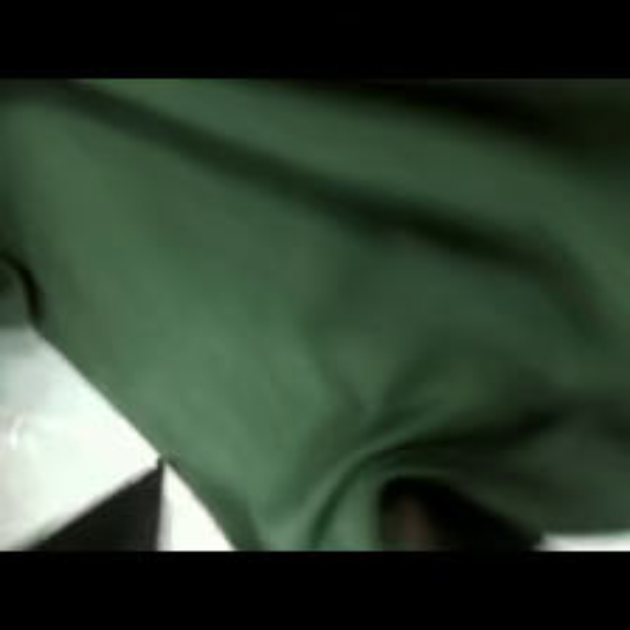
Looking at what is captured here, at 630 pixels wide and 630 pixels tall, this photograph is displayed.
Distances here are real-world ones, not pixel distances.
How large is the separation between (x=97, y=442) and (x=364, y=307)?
14.9 cm

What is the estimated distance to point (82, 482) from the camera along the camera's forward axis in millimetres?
286

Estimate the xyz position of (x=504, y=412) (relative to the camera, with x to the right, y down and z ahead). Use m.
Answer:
(0.051, 0.014, 0.142)

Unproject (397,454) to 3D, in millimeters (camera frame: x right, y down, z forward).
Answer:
(32, 26, 163)

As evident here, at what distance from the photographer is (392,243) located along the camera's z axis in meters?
0.14

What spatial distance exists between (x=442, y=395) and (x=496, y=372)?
14 millimetres

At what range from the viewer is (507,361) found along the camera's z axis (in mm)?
139

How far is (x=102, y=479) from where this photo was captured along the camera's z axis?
0.27 meters

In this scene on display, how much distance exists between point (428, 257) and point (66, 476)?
0.21 m

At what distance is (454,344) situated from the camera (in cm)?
14.3

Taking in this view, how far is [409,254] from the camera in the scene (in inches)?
5.57

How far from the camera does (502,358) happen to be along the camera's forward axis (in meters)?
0.14

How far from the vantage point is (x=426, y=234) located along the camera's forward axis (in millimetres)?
138

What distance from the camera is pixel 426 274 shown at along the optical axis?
142 mm

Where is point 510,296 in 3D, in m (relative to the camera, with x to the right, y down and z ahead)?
(0.050, -0.011, 0.135)

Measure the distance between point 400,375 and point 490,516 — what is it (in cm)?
3.8
